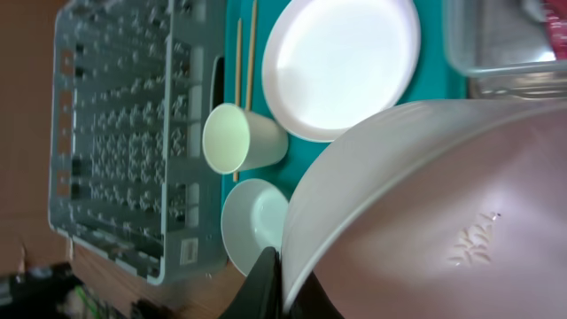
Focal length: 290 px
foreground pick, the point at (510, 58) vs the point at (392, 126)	the point at (392, 126)
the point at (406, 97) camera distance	11.1 in
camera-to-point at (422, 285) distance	5.3 in
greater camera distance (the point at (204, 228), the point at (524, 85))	the point at (204, 228)
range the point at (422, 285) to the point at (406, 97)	7.8 in
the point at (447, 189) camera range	4.9 in
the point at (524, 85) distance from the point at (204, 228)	15.0 in
